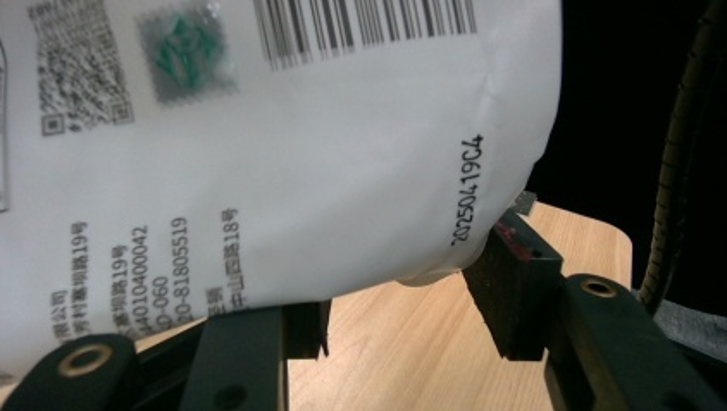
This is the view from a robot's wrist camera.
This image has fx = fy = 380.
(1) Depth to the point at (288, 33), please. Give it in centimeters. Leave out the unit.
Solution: 6.1
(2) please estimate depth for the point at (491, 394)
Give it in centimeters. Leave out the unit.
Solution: 19.3
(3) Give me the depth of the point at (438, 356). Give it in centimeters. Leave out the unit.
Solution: 21.0
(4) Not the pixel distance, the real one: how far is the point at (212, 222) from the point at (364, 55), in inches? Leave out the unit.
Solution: 1.5
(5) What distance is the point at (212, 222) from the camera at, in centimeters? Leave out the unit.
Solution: 6.5
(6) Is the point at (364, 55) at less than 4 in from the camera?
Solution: Yep
